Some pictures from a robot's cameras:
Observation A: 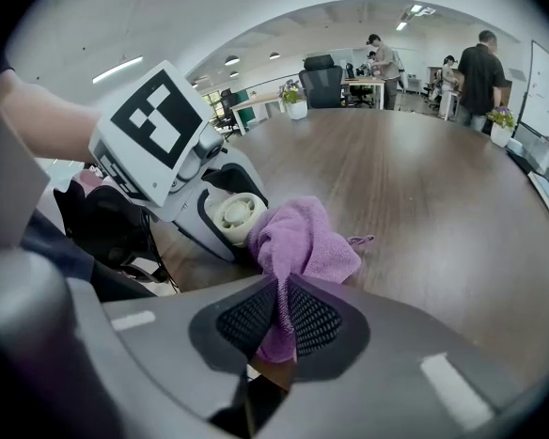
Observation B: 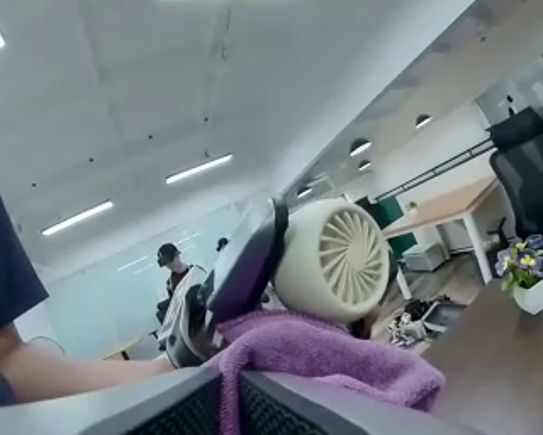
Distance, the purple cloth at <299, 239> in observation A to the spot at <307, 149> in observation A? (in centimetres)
About 27.3 cm.
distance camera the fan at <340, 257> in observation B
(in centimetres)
Depth: 13.0 cm.
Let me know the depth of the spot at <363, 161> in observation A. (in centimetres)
It's roughly 23.2 cm from the lens.
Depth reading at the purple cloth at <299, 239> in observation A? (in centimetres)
Somewhere near 12.3 cm.
